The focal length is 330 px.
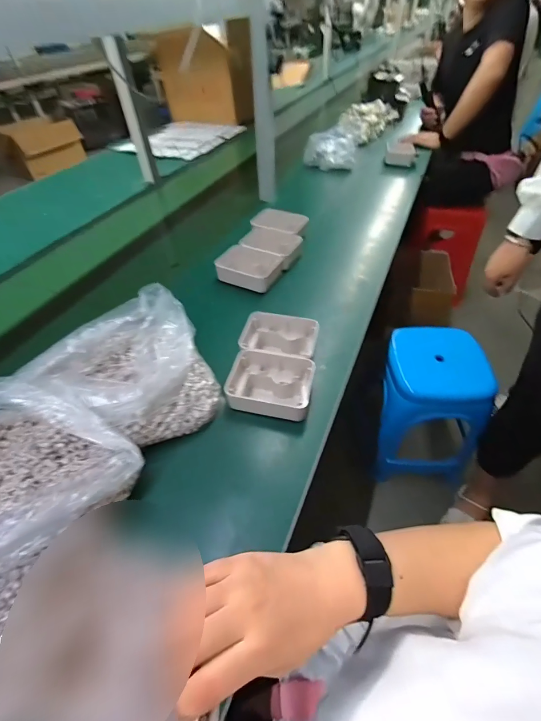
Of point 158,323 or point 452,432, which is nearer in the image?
point 158,323

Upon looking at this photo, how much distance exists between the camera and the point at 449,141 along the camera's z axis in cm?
138.9

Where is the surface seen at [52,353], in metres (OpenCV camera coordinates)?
(-0.315, -0.009, 0.476)

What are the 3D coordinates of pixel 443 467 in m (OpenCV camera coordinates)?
(0.580, 0.359, 1.070)

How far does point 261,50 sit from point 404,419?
1.000 m

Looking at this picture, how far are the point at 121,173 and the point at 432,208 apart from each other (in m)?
1.434

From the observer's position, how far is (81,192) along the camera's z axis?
43.04 inches

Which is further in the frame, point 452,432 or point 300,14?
point 452,432

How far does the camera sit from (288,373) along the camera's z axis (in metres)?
0.555

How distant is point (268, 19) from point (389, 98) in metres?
1.008

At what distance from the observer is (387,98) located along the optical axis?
57.32 inches

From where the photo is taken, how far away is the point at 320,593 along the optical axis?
22.2 cm

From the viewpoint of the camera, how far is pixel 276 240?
79.0 centimetres

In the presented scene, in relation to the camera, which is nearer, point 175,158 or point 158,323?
point 158,323

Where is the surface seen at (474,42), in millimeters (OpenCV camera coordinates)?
(758, -1176, 1216)

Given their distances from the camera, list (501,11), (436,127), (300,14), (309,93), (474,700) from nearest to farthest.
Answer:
(474,700), (300,14), (501,11), (436,127), (309,93)

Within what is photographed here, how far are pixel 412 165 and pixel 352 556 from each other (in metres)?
1.319

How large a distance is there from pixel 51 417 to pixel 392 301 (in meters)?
1.497

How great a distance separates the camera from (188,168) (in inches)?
52.62

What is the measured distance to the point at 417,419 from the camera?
93.5cm

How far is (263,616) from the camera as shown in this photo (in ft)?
0.661

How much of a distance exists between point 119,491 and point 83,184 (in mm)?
1102

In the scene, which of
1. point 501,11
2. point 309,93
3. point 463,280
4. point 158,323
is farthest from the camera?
point 309,93
